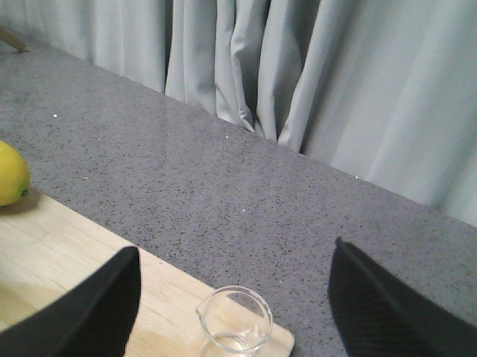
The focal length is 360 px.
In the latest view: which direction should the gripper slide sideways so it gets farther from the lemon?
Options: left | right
right
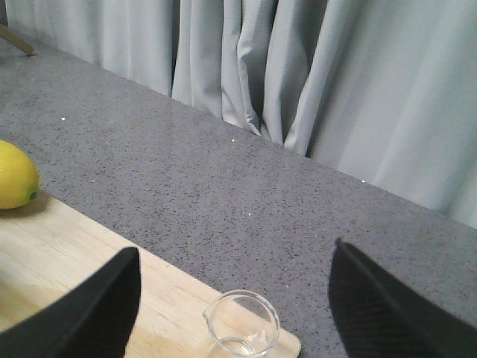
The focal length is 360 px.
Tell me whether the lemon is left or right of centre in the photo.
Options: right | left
left
